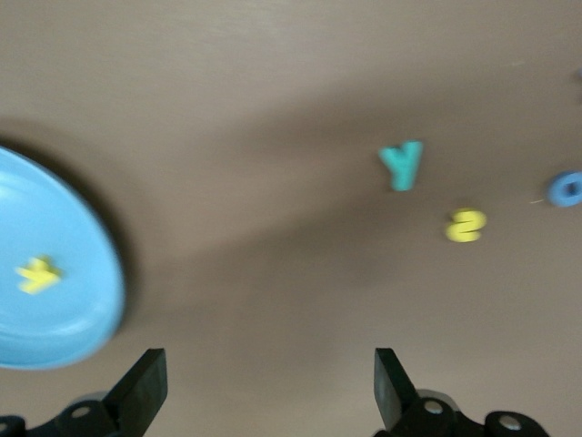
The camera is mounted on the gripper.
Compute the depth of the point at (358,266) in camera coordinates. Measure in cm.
roughly 28.0 cm
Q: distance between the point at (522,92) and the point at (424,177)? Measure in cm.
roughly 8.0 cm
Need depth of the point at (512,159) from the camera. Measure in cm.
roughly 24.4 cm
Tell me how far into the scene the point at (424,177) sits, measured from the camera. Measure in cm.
roughly 25.0 cm
